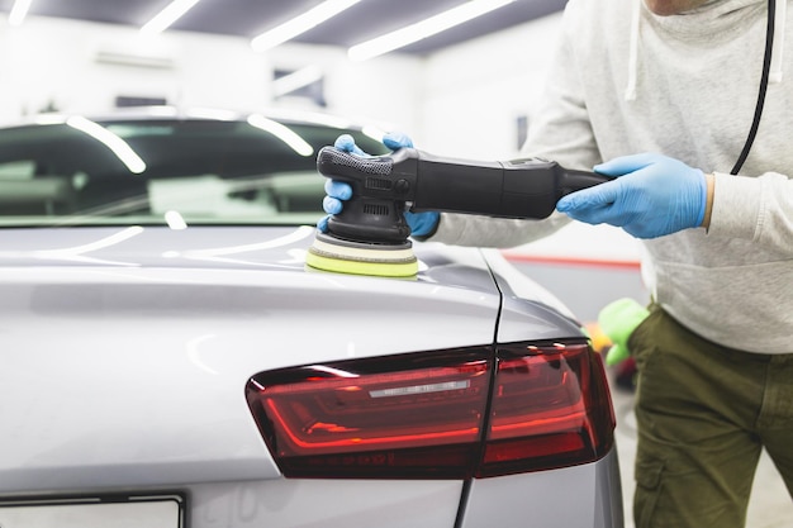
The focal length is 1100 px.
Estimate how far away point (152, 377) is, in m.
1.241
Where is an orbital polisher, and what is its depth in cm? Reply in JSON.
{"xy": [419, 193], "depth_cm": 150.3}
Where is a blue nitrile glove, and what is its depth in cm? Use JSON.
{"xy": [642, 196], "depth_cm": 158.6}
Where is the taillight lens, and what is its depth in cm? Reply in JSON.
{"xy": [436, 414], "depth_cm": 131.5}
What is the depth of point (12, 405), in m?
1.226
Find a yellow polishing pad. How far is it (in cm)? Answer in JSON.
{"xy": [362, 257], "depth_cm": 142.5}
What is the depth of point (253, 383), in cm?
126.7
